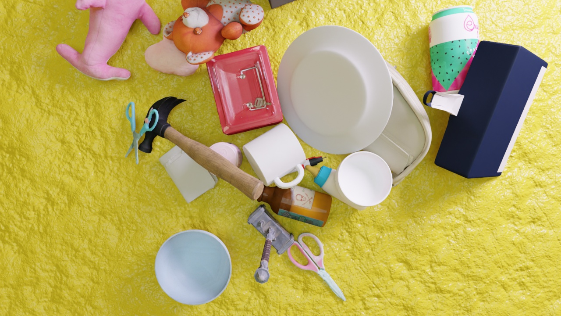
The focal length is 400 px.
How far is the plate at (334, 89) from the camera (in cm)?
75.0
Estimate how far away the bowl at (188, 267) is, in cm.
81.9
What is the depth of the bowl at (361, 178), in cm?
76.7
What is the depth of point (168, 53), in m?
0.785
